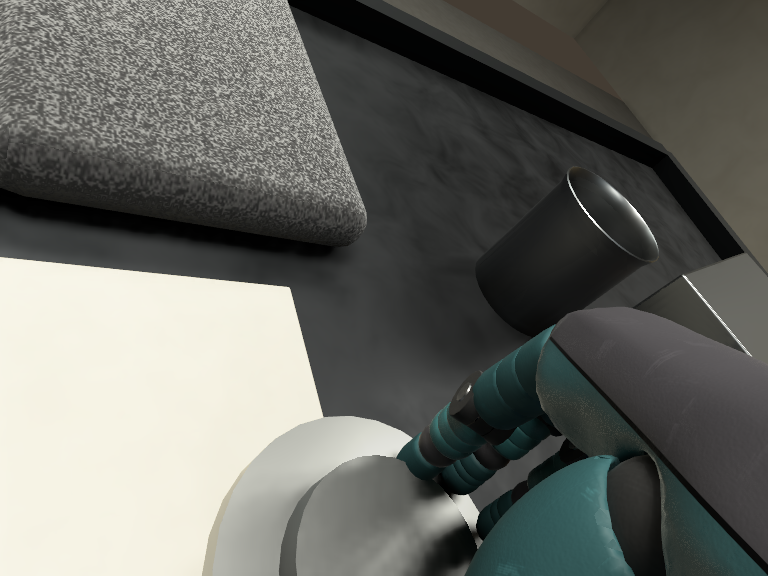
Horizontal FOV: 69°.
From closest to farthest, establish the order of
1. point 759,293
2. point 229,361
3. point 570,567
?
1. point 570,567
2. point 229,361
3. point 759,293

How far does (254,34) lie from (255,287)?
0.22 metres

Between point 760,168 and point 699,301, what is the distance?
5.23 m

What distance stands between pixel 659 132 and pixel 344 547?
6145mm

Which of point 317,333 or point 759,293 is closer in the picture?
point 317,333

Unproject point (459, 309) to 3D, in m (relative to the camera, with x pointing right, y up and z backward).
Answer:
(0.059, -0.017, -0.435)

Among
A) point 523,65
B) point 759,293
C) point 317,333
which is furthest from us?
point 523,65

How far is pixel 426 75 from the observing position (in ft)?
2.27

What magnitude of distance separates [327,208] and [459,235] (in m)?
0.18

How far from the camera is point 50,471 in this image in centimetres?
21.5

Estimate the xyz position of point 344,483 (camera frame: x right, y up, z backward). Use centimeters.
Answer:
(-1.2, -5.7, -16.4)

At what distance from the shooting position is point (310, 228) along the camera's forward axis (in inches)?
13.90

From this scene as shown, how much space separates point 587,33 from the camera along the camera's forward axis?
619.3 cm

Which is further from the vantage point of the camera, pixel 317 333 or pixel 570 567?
pixel 317 333

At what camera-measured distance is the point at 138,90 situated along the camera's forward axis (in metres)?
0.32

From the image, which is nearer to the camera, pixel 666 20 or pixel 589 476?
pixel 589 476

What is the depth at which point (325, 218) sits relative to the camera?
0.35m

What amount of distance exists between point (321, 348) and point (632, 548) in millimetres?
270

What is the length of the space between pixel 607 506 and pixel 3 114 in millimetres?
299

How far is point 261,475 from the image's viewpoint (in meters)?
0.16

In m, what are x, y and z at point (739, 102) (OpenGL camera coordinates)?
(3.114, 1.625, -4.903)

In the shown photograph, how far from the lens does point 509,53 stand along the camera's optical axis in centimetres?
436.7

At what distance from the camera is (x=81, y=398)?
23.7 cm
